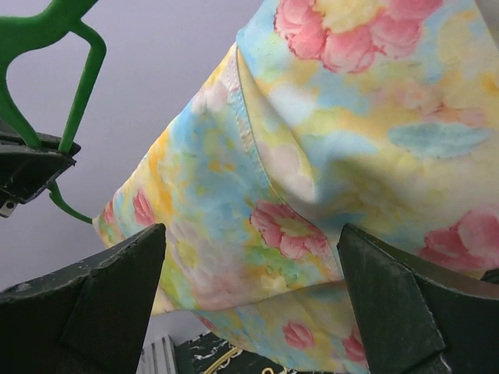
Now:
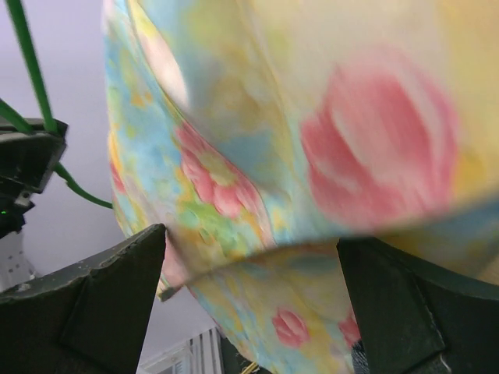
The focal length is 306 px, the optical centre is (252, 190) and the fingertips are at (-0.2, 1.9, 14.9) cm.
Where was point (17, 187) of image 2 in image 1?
[4, 196]
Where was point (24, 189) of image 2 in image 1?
[9, 199]
